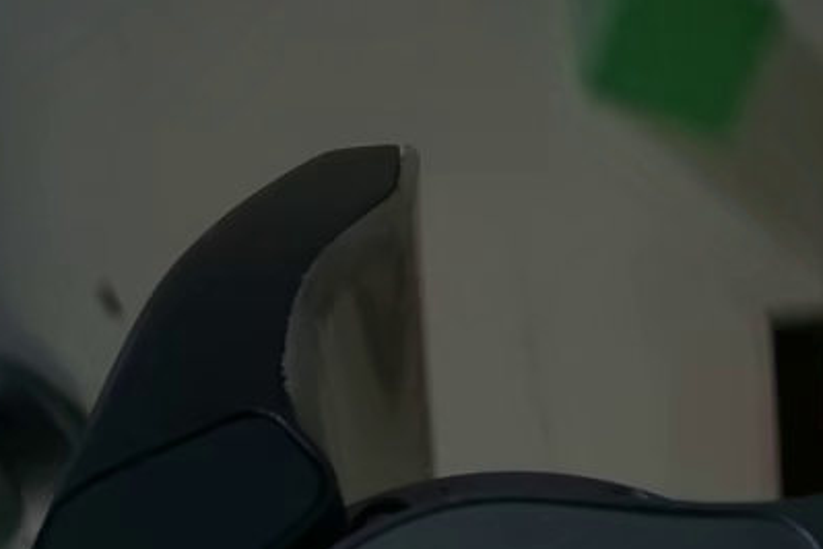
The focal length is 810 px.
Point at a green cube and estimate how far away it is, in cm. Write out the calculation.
Position in the image: (685, 44)
Edges: (608, 16), (760, 68)
Apparent size = sqrt((760 - 608)^2 + (68 - 16)^2) = 161 px
Actual size ≈ 4.8 cm
Distance = focal length * actual size / apparent size = 810 * 4.8 / 161 = 24.1 cm
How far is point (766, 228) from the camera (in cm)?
25.4
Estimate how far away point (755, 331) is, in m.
0.263
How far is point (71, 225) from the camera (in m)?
0.296
